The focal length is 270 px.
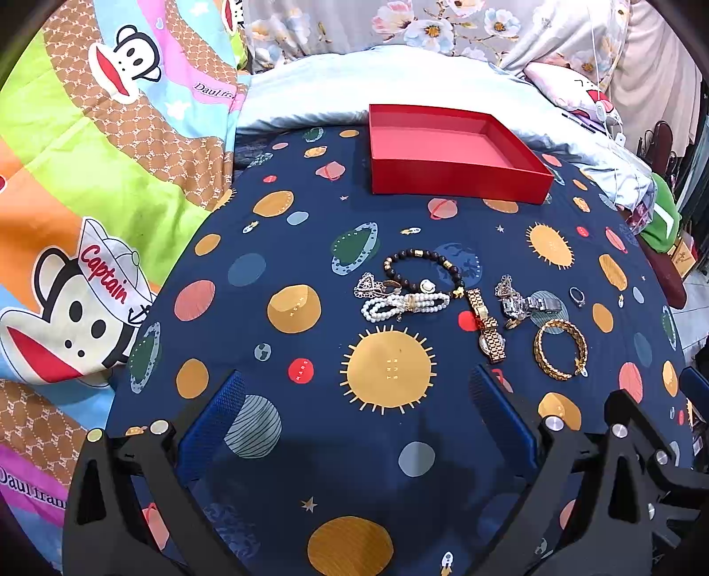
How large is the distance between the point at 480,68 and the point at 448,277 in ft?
3.84

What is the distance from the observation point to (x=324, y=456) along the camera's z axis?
6.13 inches

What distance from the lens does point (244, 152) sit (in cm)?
51.7

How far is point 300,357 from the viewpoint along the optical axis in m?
0.20

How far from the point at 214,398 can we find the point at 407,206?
0.28 meters

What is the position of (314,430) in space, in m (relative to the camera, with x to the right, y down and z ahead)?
(-0.028, 0.097, 0.167)

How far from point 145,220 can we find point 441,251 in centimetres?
37.2

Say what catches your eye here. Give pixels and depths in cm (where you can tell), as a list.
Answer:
- empty red tray (457, 177): 28.1 cm
- gold watch (488, 330): 19.9 cm
- cartoon-monkey blanket (89, 199)
- dark bead bracelet (421, 265)
- silver watch (527, 303): 20.0 cm
- small silver pendant (370, 285): 23.7 cm

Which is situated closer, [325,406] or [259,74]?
[325,406]

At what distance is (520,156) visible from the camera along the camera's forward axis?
13.18 inches

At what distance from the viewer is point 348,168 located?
1.175 ft

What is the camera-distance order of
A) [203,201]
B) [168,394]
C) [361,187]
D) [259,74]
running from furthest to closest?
[259,74] > [203,201] > [361,187] > [168,394]

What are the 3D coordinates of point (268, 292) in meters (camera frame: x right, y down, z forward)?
(-0.077, 0.004, 0.237)

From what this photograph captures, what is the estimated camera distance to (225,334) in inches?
8.39

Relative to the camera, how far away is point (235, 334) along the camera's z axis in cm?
21.3

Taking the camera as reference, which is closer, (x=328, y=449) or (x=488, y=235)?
(x=328, y=449)

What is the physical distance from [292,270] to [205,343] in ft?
0.34

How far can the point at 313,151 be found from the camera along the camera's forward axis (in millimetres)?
401
